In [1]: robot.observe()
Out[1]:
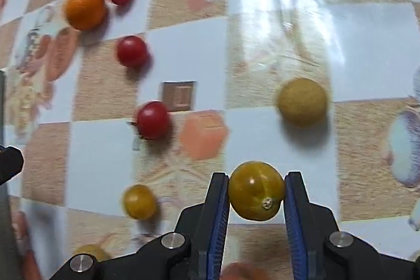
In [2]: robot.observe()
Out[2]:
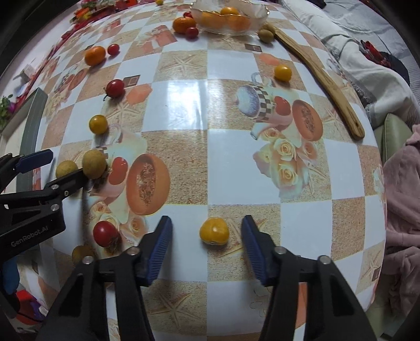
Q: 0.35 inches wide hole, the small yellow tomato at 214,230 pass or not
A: no
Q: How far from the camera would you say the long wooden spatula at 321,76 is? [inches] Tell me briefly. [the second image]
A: Measured from the camera, the long wooden spatula at 321,76 is 5.7 inches away.
